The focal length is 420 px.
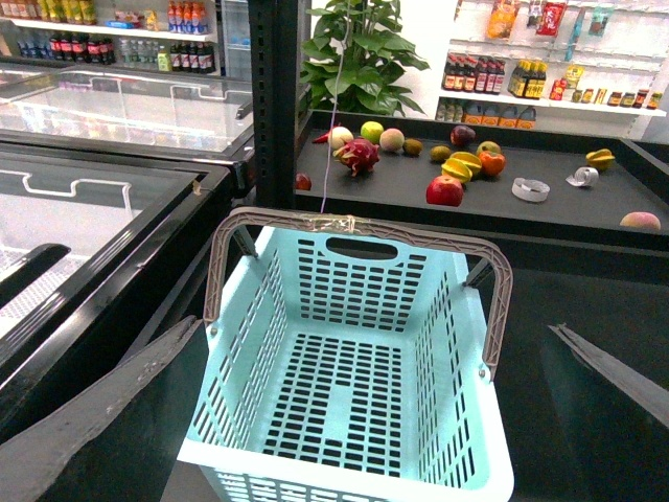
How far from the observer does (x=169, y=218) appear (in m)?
0.695

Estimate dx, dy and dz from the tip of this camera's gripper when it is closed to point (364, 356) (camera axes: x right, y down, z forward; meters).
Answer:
(0.038, 0.140, 0.566)

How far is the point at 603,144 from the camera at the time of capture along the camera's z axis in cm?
156.5

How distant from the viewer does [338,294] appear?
26.83 inches

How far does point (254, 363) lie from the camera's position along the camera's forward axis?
539mm

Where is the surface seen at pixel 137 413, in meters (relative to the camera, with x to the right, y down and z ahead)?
(-0.033, 0.026, 0.069)

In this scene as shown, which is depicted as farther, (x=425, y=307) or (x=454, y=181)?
(x=454, y=181)

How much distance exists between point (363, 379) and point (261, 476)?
335 millimetres

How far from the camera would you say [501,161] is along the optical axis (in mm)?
1324

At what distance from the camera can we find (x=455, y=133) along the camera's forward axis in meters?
1.547

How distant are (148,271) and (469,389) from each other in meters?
0.445

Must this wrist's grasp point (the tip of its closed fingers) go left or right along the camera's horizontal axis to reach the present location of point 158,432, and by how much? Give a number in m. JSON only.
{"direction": "left", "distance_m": 0.043}

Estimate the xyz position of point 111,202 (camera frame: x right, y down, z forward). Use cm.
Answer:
(-46.2, -11.3, 86.1)

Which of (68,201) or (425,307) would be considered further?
(68,201)

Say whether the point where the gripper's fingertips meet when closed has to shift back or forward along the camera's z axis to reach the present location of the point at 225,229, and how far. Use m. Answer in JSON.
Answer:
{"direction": "forward", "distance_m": 0.303}

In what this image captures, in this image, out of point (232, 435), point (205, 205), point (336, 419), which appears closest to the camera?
point (232, 435)

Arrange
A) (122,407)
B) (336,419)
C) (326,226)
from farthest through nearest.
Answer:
(336,419) > (326,226) > (122,407)

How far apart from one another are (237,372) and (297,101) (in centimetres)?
58.3

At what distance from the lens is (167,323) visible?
2.012 feet

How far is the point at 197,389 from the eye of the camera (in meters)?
0.096

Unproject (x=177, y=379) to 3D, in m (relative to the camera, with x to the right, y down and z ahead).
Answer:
(-0.031, 0.024, 0.082)

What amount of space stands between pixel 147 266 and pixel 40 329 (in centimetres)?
15.4

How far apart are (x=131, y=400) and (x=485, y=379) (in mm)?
382

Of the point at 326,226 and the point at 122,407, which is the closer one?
the point at 122,407

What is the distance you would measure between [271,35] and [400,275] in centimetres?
47.4

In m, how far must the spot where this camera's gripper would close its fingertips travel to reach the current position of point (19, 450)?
0.070

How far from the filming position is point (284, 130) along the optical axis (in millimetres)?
853
